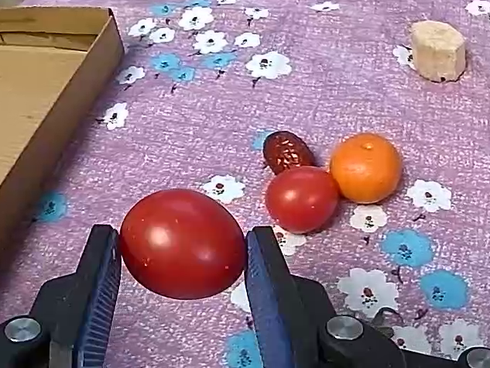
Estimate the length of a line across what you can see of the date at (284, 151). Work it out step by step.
Actual span ≈ 2.3 cm
Edge pixels: (262, 156), (308, 146)
Span in pixels = √((308 - 262)² + (156 - 146)²) = 47 px
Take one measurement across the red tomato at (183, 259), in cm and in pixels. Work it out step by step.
Actual span ≈ 2.9 cm
Edge pixels: (183, 188), (183, 300)
Span in pixels = 300 - 188 = 112 px
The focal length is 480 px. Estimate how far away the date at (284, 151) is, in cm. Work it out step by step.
Distance = focal length · actual span / span in pixels = 480 · 2.3 / 47 = 23.5 cm
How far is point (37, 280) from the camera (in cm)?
23.2
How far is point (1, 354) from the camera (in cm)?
7.0
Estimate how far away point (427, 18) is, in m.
0.276
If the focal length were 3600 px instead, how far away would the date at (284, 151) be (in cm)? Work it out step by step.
Distance = focal length · actual span / span in pixels = 3600 · 2.3 / 47 = 176.2 cm
